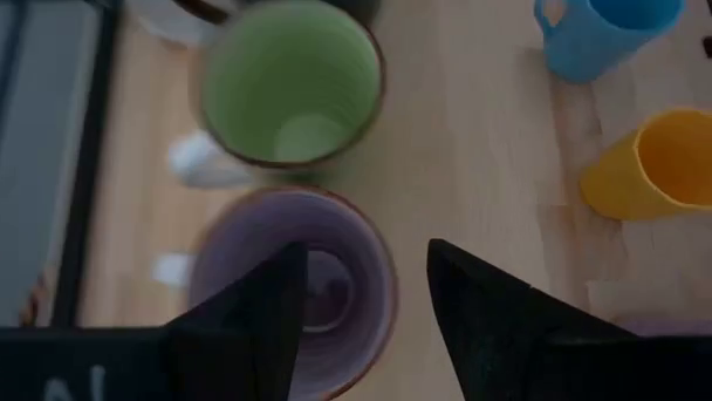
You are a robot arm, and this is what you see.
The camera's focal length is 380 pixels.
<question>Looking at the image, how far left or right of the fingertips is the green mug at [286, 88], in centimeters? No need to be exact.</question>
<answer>4 centimeters to the left</answer>
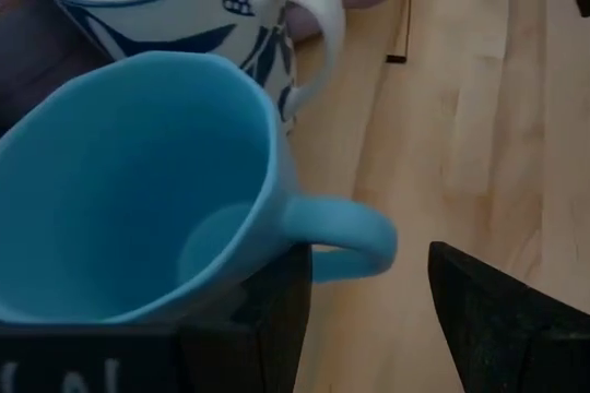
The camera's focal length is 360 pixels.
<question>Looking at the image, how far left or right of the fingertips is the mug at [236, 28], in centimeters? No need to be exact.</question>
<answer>5 centimeters to the left</answer>
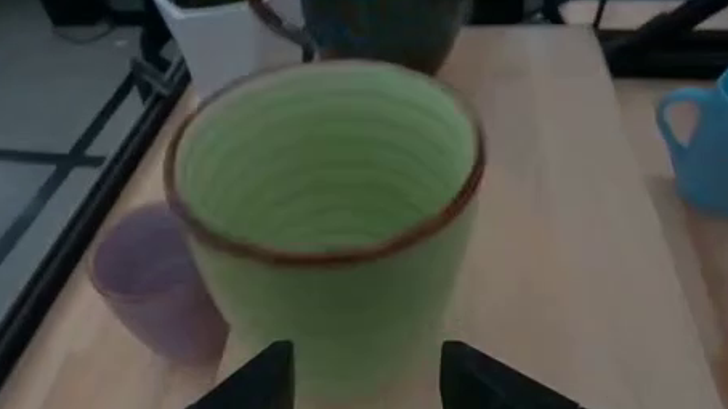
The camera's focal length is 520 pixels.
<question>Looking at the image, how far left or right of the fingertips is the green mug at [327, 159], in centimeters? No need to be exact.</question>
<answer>1 centimeter to the left</answer>
